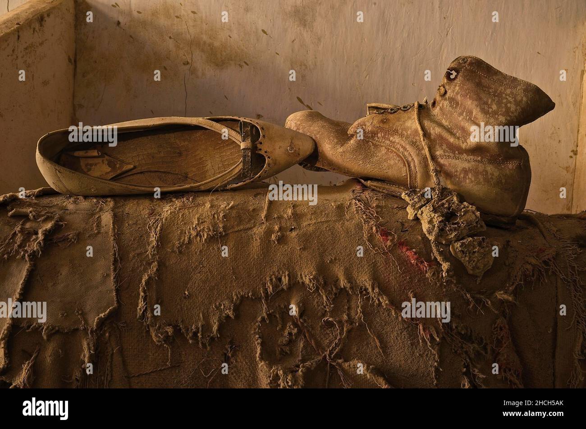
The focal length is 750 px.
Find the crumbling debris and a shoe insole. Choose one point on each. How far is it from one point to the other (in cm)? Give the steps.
Crumbling debris: pixel (443, 219), depth ≈ 60.4 cm
Shoe insole: pixel (157, 157), depth ≈ 68.6 cm
Gap across the image ≈ 25.2 cm
Depth gap = 68.6 - 60.4 = 8.2 cm
Total distance = √(gap across the image² + depth gap²) = √(25.2² + 8.2²) = 26.5 cm
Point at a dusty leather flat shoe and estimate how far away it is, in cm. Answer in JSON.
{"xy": [170, 156], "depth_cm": 69.0}
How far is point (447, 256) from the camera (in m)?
0.605
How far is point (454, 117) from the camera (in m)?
0.649
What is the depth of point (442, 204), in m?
0.614
